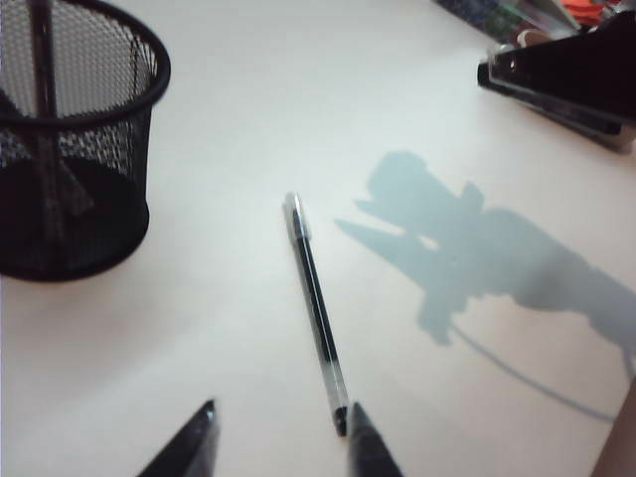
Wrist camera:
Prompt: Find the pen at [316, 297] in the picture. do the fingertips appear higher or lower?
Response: Lower.

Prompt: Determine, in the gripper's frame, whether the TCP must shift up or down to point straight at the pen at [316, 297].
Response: Down.

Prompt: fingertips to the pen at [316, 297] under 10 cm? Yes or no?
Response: No.

